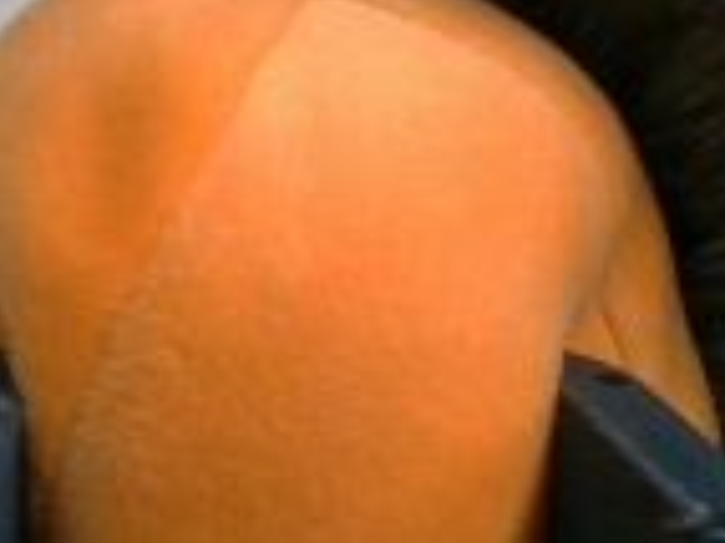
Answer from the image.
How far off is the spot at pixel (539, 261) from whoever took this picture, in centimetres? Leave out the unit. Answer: 9.2
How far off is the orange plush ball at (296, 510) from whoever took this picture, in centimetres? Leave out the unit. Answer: 8.1
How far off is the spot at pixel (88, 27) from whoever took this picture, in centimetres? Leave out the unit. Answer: 9.3
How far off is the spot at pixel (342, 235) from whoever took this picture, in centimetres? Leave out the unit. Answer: 8.5
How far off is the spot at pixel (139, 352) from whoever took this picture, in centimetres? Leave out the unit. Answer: 8.1
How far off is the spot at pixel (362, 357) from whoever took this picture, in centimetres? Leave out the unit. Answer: 8.3
